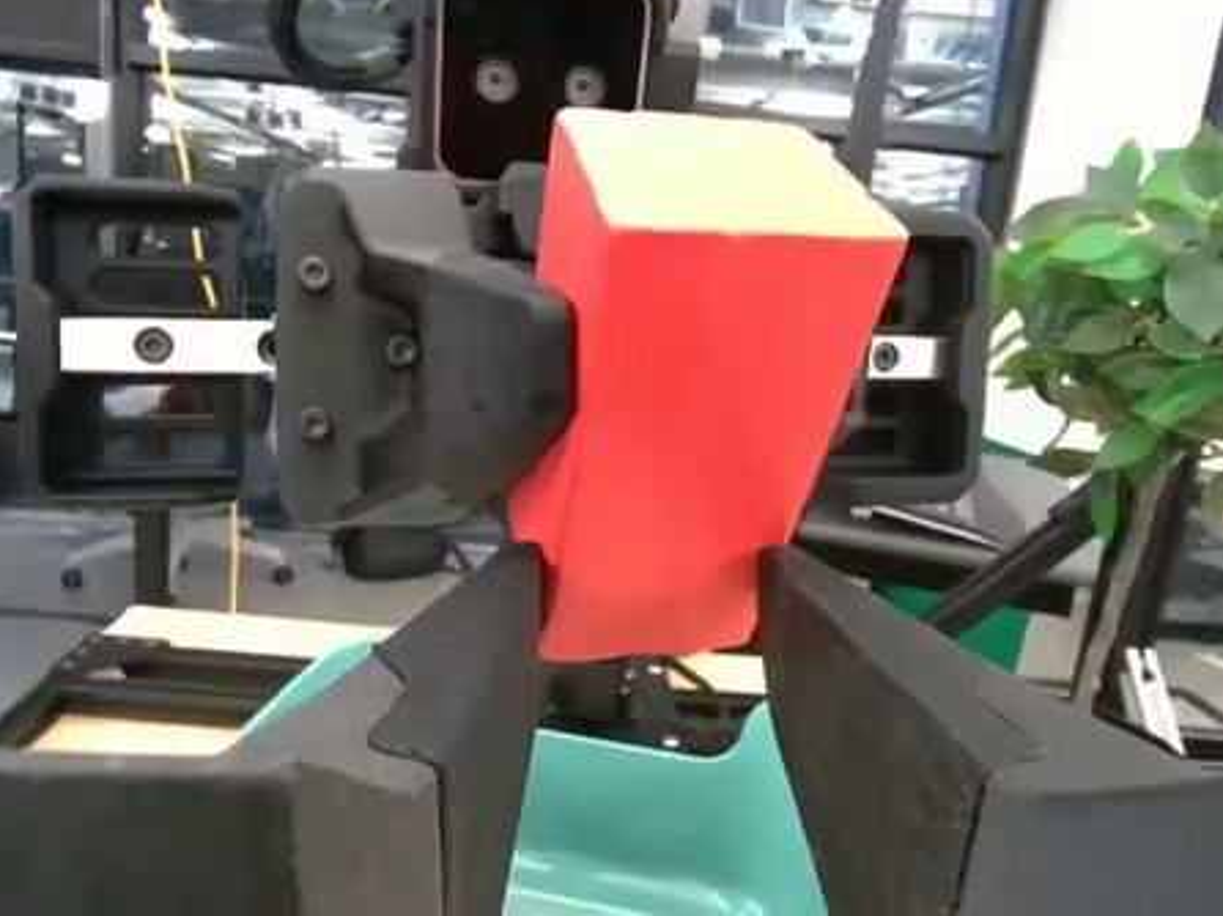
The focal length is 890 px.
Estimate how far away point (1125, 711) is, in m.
0.618
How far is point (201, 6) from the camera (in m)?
3.200
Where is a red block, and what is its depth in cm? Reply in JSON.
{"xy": [719, 242], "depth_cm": 8.4}
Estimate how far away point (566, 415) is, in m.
0.097
